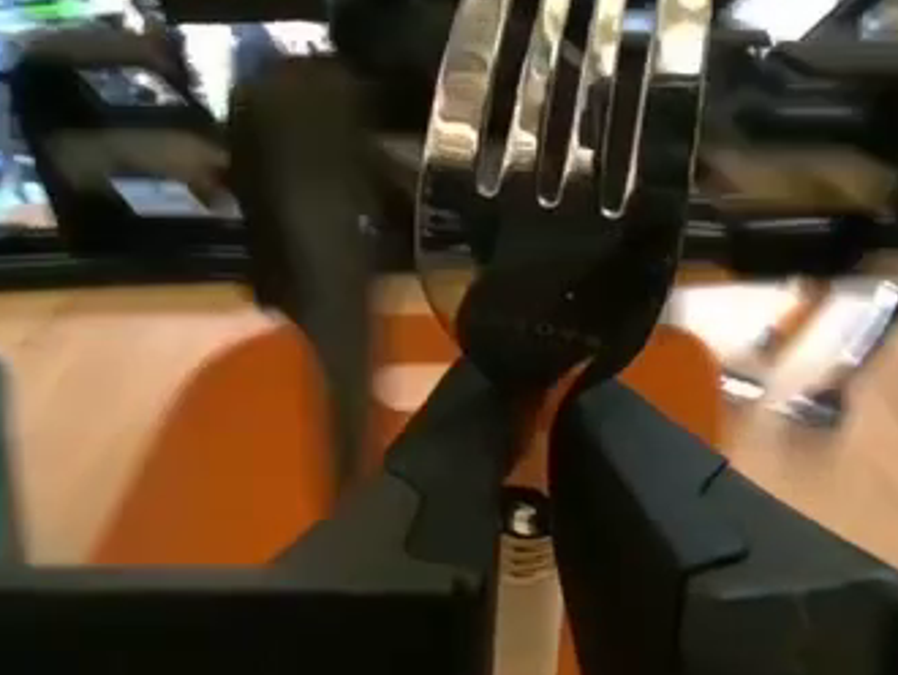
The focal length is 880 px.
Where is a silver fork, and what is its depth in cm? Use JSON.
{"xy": [551, 216], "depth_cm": 8.9}
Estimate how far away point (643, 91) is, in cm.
9.0
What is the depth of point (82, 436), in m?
0.479
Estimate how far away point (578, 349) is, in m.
0.092
